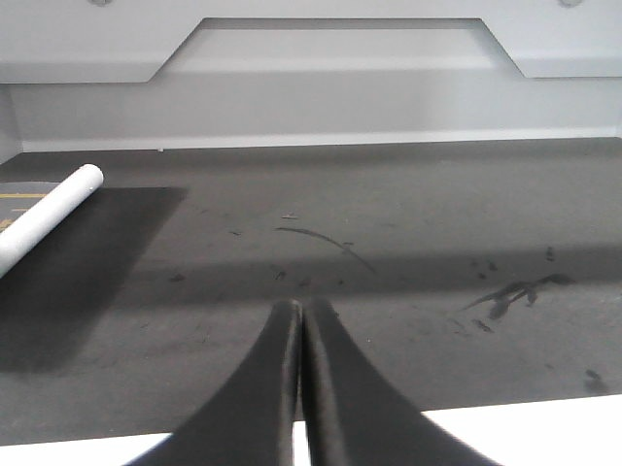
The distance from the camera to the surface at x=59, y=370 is 36 centimetres.
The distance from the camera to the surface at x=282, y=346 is 9 centimetres.
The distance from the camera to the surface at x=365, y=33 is 92 centimetres.
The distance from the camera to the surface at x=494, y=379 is 35 centimetres.
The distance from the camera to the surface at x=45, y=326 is 41 centimetres.
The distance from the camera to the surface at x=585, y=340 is 39 centimetres.
